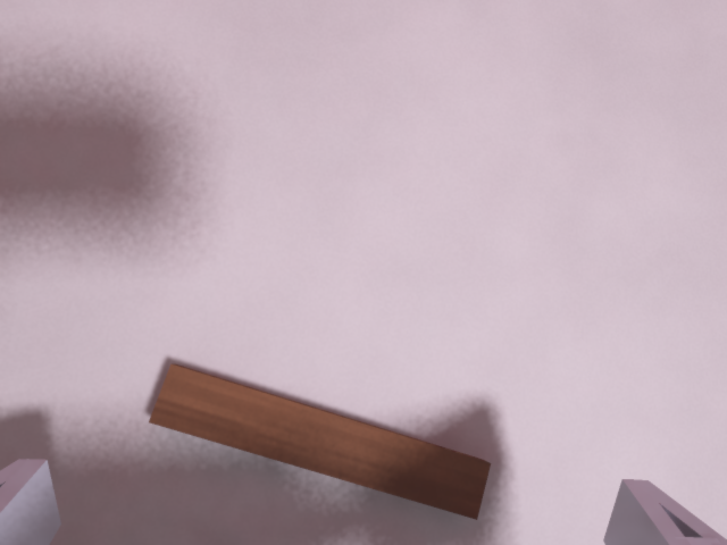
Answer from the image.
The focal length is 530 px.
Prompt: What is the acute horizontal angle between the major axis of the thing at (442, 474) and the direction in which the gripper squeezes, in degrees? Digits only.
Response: 15

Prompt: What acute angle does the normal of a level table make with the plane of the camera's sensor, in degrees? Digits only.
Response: 76

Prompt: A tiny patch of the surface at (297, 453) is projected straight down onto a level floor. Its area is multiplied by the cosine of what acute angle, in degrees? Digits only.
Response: 0

